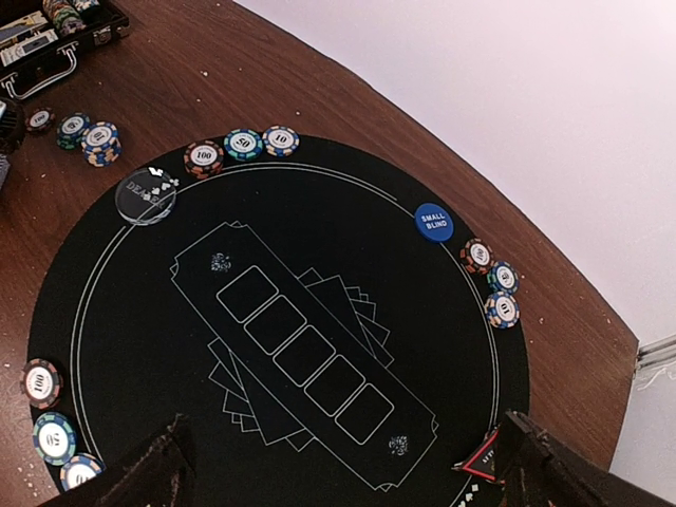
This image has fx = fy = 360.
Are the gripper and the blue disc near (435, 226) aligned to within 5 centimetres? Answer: nope
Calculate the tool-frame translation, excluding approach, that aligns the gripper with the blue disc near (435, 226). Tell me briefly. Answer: Shift 3.9 inches to the right and 1.7 inches down.
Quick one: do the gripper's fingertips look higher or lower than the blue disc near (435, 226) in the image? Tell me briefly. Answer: In the image, the gripper's fingertips appear lower than the blue disc near (435, 226).
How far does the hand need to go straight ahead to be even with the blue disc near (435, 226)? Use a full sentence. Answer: The axial distance from the jaws to the blue disc near (435, 226) is 11.9 inches.
